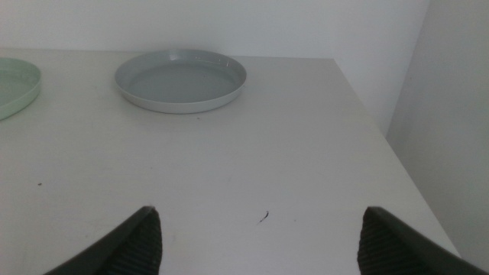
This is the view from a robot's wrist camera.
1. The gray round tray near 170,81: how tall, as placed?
Approximately 1.9 cm
